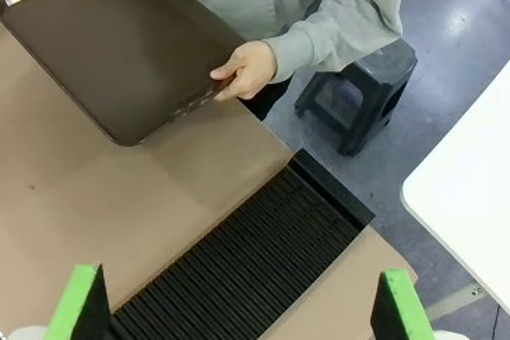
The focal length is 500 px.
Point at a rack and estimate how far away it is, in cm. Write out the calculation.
Pixel: (241, 273)
Opposite edges: (199, 242), (272, 322)
Size in the image = sqrt((272 - 199)**2 + (322 - 242)**2) = 108 px
Real size ~ 17.4 cm
Depth = focal length * real size / size in the image = 500 * 17.4 / 108 = 80.6 cm
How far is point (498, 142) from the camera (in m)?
1.020
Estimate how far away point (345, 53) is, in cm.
82.6
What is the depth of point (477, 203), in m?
0.932
